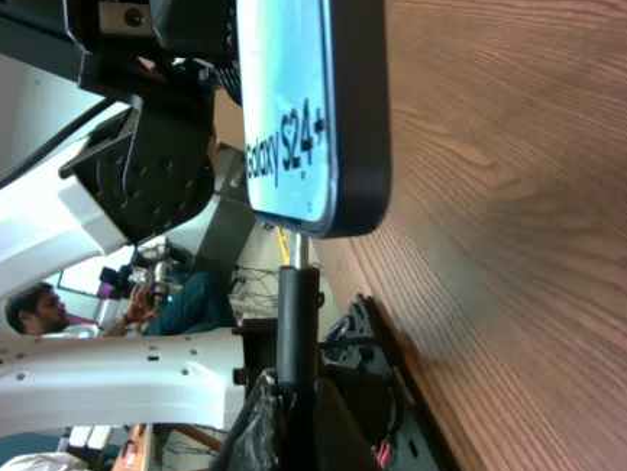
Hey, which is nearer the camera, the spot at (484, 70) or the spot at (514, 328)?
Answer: the spot at (514, 328)
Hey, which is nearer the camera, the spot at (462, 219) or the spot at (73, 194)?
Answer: the spot at (73, 194)
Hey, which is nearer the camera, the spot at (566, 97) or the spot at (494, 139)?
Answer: the spot at (566, 97)
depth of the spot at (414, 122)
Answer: 59.7 cm
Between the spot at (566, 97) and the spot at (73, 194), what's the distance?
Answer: 37.1 cm
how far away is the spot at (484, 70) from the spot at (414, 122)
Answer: 11.8 cm
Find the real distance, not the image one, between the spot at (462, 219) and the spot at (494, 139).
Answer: 8.1 cm
